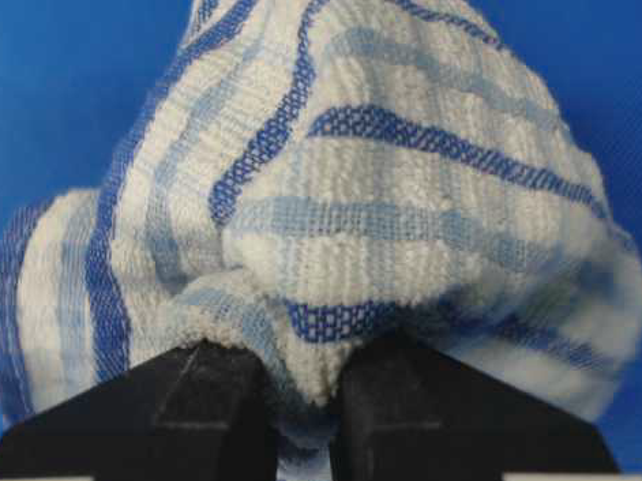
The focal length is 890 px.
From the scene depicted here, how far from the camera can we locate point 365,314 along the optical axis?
0.378 ft

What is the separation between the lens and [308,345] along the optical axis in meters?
0.114

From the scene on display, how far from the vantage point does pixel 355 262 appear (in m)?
0.116

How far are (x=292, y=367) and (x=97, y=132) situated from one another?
5.18 inches

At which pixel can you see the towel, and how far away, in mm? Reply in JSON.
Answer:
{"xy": [335, 194], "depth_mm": 119}

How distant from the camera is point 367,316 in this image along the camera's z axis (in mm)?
115

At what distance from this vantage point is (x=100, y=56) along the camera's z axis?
0.229 meters

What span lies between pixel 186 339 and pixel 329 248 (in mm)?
22

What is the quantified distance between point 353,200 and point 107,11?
13.8 cm

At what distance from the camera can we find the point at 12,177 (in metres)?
0.226

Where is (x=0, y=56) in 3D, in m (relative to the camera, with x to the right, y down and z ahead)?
(-0.083, -0.048, 0.230)

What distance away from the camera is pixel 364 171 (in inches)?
4.79

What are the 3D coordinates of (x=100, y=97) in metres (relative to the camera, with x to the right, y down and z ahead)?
(-0.057, -0.037, 0.228)

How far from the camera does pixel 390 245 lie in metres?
0.119
